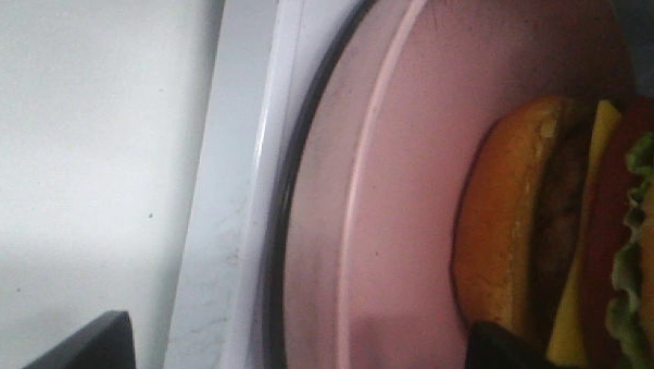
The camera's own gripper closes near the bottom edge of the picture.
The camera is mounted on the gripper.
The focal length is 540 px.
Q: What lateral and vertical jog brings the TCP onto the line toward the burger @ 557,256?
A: 73 mm right / 4 mm up.
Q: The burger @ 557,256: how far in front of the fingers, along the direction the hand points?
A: 40 mm.
